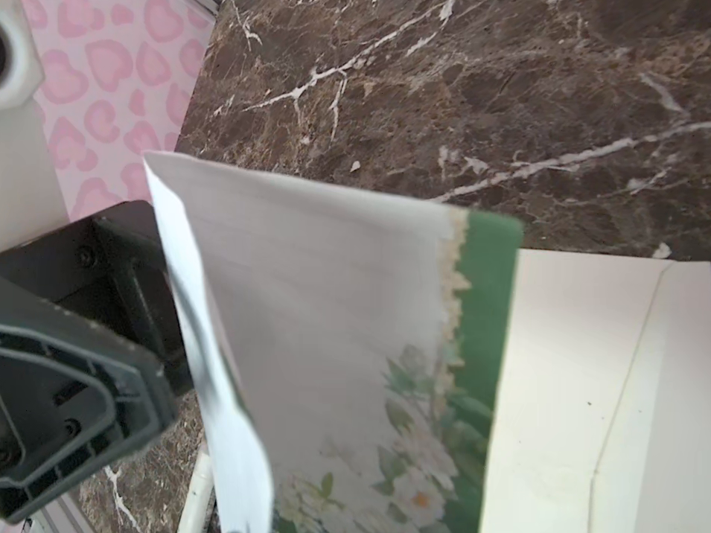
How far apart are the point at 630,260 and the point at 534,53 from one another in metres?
0.154

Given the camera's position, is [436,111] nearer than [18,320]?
No

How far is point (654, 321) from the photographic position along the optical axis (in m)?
0.289

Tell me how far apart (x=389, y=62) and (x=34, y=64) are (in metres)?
0.369

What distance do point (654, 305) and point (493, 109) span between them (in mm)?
160

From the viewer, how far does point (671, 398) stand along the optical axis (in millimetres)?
277

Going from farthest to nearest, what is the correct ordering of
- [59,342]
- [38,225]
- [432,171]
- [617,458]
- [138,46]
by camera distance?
[138,46]
[432,171]
[617,458]
[38,225]
[59,342]

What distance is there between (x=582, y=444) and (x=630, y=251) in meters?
0.098

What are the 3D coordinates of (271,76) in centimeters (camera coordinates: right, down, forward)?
(-10.3, -21.4, 58.2)

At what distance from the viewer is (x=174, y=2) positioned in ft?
2.469

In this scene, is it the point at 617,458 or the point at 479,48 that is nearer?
the point at 617,458

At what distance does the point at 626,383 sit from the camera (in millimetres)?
289

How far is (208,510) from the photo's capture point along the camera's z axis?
427 millimetres

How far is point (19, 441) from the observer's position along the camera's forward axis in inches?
4.74

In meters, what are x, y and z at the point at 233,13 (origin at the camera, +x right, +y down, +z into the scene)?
(-0.180, -0.350, 0.697)

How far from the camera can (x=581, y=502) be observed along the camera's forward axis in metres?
0.287

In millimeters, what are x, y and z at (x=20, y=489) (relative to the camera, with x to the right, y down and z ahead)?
(-88, 56, 120)

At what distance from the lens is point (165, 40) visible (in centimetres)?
74.7

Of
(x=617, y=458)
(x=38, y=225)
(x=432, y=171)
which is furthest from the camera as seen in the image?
(x=432, y=171)

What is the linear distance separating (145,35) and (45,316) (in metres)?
0.761

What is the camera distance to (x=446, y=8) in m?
0.438

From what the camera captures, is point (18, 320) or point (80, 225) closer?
point (18, 320)

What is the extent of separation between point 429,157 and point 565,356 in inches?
6.52
